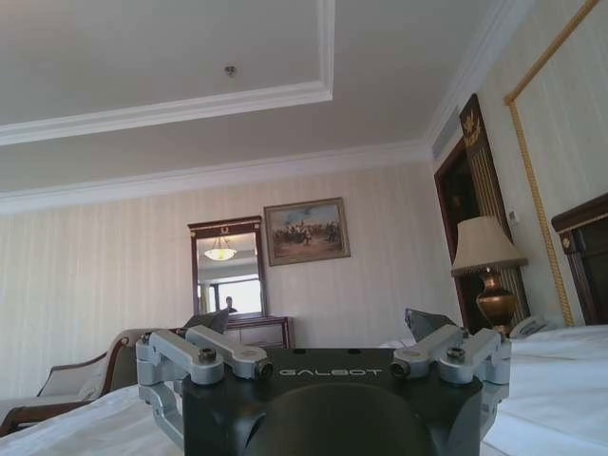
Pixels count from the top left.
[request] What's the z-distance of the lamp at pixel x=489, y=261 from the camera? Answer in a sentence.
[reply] Seen from the camera, the lamp at pixel x=489, y=261 lies at a depth of 208 cm.
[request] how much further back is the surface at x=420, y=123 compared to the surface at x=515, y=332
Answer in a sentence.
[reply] The surface at x=420, y=123 sits deeper in the scene than the surface at x=515, y=332, by 157 cm.
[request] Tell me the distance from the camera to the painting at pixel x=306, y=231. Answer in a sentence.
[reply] From the lens, the painting at pixel x=306, y=231 is about 367 cm away.
